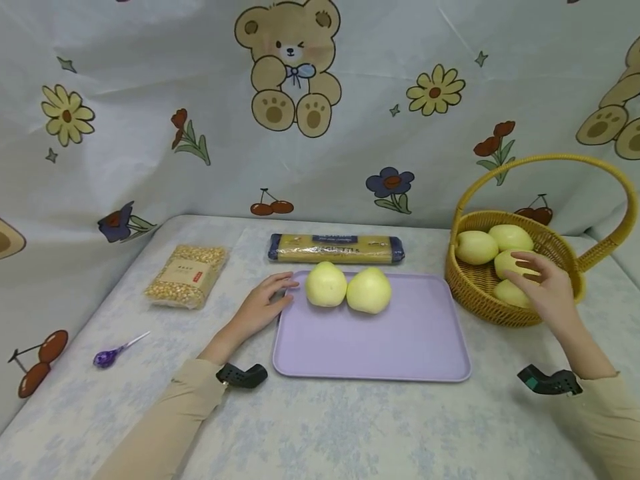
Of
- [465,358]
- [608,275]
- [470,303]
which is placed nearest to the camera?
[465,358]

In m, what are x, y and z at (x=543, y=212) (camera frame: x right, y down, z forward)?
(0.519, -0.070, 0.688)

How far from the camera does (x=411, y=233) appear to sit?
0.696 meters

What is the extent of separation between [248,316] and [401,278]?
28.9 cm

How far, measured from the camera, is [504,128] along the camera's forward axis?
54.8cm

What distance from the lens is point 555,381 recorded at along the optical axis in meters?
0.364

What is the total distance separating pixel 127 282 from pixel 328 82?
1.795 feet

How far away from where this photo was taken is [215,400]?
1.374 ft

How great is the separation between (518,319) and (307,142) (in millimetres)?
504

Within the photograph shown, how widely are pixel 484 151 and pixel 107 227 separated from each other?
0.702 metres

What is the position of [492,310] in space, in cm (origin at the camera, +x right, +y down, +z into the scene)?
(28.0, 12.7, 48.9)

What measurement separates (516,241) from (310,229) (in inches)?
16.83

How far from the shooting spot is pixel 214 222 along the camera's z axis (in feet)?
2.444

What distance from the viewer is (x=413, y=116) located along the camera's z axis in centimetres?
51.7

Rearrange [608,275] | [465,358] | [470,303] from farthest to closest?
1. [608,275]
2. [470,303]
3. [465,358]

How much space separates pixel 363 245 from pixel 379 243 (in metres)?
0.035

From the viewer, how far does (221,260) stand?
0.616 metres

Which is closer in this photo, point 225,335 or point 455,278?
point 225,335

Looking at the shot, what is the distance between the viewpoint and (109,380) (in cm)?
47.6

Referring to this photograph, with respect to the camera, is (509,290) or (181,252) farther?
(181,252)

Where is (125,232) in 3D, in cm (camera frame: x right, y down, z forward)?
(-35.4, -1.5, 60.3)

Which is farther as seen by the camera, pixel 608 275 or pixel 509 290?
pixel 608 275

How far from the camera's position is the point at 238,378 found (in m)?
0.440
